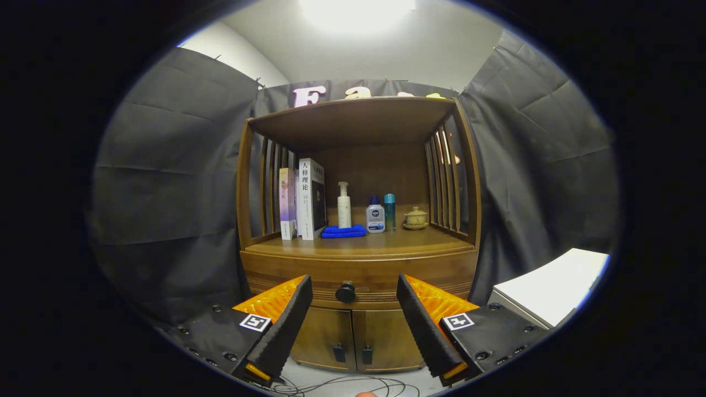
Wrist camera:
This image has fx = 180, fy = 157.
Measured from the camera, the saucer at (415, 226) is 0.576 meters away.
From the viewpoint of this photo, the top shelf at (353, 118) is 0.456 meters away.
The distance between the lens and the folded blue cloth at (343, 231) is 0.530 meters.
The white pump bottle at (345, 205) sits 0.594 meters from the camera.
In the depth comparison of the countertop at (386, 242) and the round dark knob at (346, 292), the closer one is the round dark knob.
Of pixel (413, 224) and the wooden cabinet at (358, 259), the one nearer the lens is the wooden cabinet at (358, 259).
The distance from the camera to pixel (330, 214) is 0.700 meters.
